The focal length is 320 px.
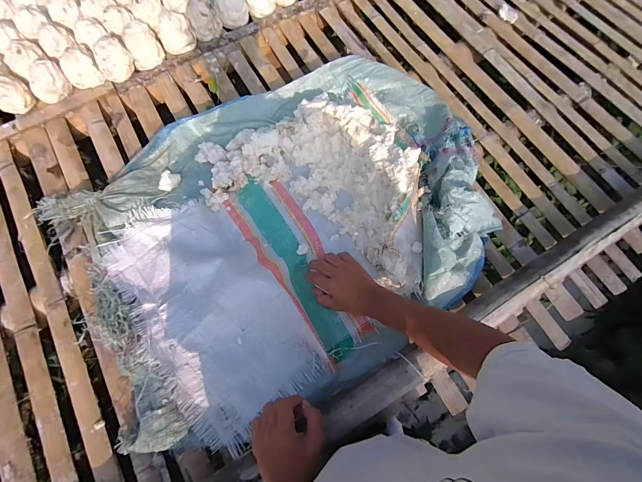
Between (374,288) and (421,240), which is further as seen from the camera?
(421,240)

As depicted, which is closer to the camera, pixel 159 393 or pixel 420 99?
pixel 159 393

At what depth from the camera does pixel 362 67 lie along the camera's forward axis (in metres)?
0.817

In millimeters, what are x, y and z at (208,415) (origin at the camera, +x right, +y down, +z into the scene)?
(-197, 307, 566)

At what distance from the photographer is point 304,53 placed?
88.5cm

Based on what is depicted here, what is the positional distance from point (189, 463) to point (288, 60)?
3.110 ft

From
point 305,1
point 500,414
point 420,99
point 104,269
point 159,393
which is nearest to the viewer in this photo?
point 500,414

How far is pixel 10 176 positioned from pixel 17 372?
0.450 m

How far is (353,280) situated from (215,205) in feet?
1.192

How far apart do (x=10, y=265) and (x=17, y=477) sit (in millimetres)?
394

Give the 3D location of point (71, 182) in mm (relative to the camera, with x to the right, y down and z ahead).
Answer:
(-575, -134, 742)

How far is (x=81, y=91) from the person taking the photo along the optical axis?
0.811 meters

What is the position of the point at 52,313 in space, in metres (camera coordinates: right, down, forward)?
(-0.530, 0.143, 0.636)

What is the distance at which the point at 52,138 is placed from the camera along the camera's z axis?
0.777 meters

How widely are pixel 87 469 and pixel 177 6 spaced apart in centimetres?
105.1

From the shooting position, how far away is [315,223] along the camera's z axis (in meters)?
0.719

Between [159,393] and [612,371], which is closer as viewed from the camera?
[159,393]

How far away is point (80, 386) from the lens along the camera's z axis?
591 millimetres

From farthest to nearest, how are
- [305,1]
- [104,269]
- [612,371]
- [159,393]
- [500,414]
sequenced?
[612,371] > [305,1] > [104,269] > [159,393] > [500,414]

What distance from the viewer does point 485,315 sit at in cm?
56.6

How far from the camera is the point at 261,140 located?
0.749 m

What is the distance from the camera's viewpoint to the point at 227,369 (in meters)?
0.600

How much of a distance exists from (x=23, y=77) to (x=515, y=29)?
1.293 metres
